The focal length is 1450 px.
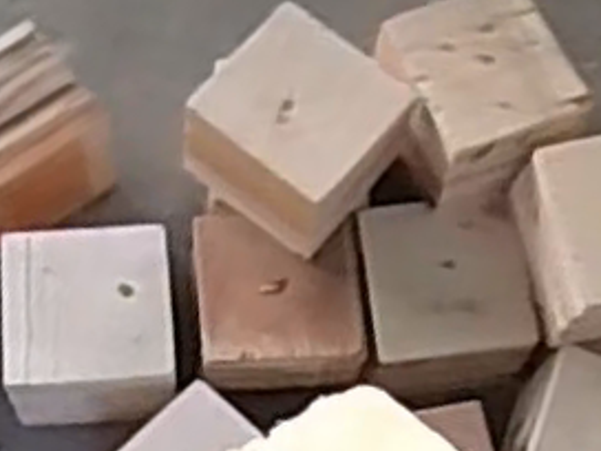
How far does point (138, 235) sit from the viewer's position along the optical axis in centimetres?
81.3

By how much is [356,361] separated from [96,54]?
30.8cm

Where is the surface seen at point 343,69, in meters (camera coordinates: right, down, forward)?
(0.023, -0.084, 0.785)

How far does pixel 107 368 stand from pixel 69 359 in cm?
2.1

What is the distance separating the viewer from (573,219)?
0.761 meters

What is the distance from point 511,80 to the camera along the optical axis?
2.636ft

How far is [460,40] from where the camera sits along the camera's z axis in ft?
2.662

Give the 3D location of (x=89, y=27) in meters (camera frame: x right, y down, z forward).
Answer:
(-0.144, -0.135, 0.988)

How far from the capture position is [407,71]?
0.803 metres

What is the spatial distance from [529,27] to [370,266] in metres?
0.161

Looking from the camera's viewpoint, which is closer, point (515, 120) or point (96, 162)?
point (515, 120)

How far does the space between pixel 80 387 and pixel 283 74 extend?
0.208 metres

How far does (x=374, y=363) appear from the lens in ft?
2.662

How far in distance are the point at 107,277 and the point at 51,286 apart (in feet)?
0.101

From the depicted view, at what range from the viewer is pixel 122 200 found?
92.5cm

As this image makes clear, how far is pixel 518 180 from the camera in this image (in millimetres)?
828

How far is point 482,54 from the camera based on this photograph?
807mm

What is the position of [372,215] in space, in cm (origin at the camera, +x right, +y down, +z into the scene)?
(4.1, -0.6, 83.8)

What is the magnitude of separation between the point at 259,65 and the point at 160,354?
16.8 cm
